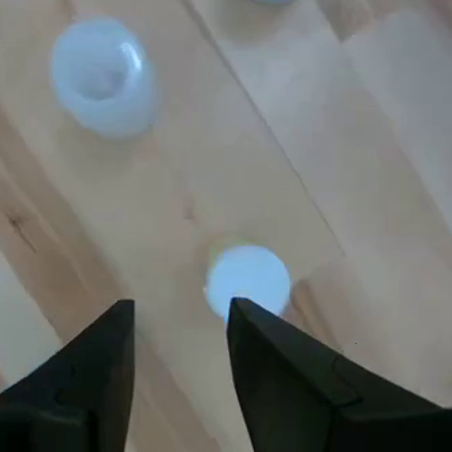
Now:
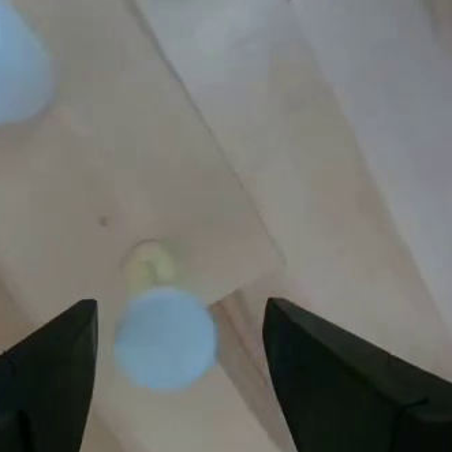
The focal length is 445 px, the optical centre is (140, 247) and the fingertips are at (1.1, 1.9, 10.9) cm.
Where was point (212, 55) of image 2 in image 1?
[282, 85]
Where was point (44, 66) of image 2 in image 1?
[153, 93]
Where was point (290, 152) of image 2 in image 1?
[347, 160]
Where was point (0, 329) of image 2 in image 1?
[99, 304]
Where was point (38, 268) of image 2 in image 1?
[134, 253]
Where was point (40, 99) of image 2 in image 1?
[148, 118]
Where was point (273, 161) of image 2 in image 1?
[333, 168]
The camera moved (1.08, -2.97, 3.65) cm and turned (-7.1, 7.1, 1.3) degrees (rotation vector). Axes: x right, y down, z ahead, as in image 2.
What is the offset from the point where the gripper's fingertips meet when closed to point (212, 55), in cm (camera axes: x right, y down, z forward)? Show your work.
Match in image 1: (282, 85)
Lens distortion: small
Without the rotation = (282, 85) rotated by (7.1, -7.1, -1.3) degrees = (225, 23)
Parallax in y = 23 - 55 = -32 px
Pixels from centre = 23 - 247 = -224 px
Depth = (focal length * move down - pixels from centre * move ahead) / parallax = (445 * (-2.97) - (-224) * 3.65) / (-32) = (-1321.65 - (-817.6)) / (-32) = -504.05 / (-32) = 15.8 cm
Right of the camera = (x - centre x) * depth / focal length = (212 - 140) * 15.8 / 445 = 2.6 cm
Down from the camera = (y - centre y) * depth / focal length = (55 - 247) * 15.8 / 445 = -6.8 cm
Offset = (right, down, depth) - fingertips = (2.6, -6.8, 15.8) - (1.1, 1.9, 10.9) = (1.5, -8.7, 4.9) cm
Is that point where the fingertips would close? no
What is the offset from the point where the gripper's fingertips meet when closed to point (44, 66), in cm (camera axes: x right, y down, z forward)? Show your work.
Match in image 1: (153, 93)
Lens distortion: small
Without the rotation = (153, 93) rotated by (7.1, -7.1, -1.3) degrees = (93, 28)
Parallax in x = 93 - 44 = 49 px
Pixels from centre = 93 - 140 = -47 px
Depth = (focal length * move right - pixels from centre * move ahead) / parallax = (445 * 1.08 - (-47) * 3.65) / 49 = (480.6 - (-171.55)) / 49 = 652.15 / 49 = 13.3 cm
Right of the camera = (x - centre x) * depth / focal length = (44 - 140) * 13.3 / 445 = -2.9 cm
Down from the camera = (y - centre y) * depth / focal length = (66 - 247) * 13.3 / 445 = -5.4 cm
Offset = (right, down, depth) - fingertips = (-2.9, -5.4, 13.3) - (1.1, 1.9, 10.9) = (-4.0, -7.3, 2.4) cm
Is that point where the fingertips would close? no
